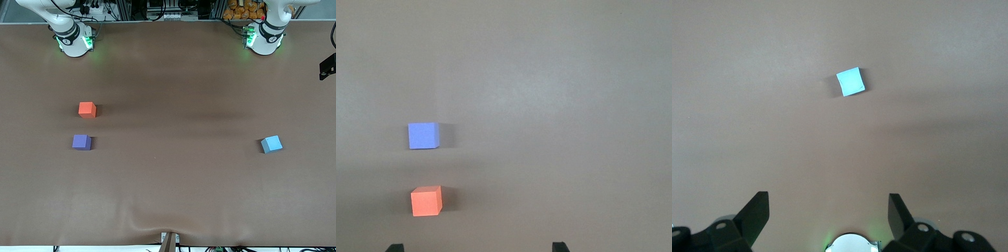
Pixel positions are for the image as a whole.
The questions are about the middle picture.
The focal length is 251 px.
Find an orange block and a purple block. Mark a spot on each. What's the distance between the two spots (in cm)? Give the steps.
Orange block: pixel (426, 199), depth ≈ 61.0 cm
Purple block: pixel (424, 136), depth ≈ 58.8 cm
Offset in the image plane ≈ 15.4 cm
Depth offset = 61.0 - 58.8 = 2.2 cm
Distance = √(offset in the image plane² + depth offset²) = √(15.4² + 2.2²) = 15.6 cm
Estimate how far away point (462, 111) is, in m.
0.641
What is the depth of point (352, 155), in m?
0.653
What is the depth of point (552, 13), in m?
0.611
